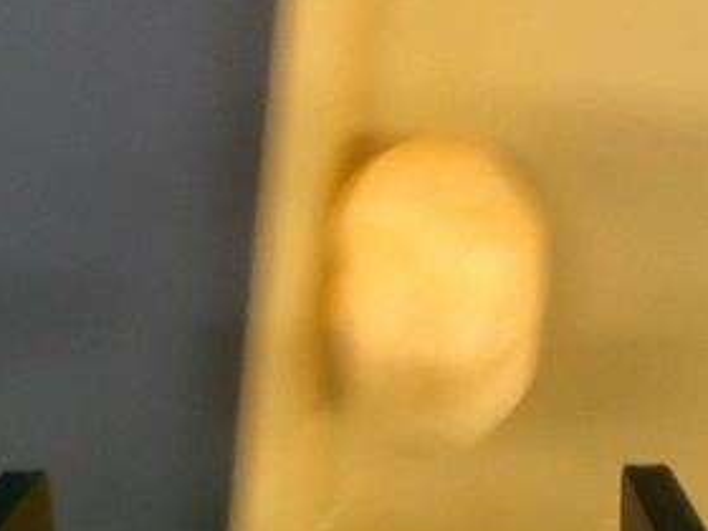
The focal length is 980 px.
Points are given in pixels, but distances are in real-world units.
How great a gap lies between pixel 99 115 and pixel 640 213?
18.0 centimetres

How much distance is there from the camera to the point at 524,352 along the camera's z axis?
0.293 m

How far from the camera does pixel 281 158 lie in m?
0.288

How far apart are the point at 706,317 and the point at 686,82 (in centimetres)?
8.6

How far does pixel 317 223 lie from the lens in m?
0.296

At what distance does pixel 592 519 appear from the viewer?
0.370 meters

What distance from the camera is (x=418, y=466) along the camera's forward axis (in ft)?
1.170

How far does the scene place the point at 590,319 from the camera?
1.114ft

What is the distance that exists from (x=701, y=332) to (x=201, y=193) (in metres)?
0.180

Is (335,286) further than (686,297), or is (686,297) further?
(686,297)

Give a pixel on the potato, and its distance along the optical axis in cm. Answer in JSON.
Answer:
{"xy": [438, 289], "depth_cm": 27.6}

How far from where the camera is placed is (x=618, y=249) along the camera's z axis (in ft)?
1.084

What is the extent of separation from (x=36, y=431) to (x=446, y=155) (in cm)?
17.2

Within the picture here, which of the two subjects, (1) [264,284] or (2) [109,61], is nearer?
(2) [109,61]

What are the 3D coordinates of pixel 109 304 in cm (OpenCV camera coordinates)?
(-8.0, 1.2, 33.1)

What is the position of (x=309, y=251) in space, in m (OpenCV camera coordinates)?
(-0.013, -0.005, 0.298)

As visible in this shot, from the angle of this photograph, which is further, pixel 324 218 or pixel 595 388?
pixel 595 388

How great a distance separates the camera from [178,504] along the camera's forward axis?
361 millimetres
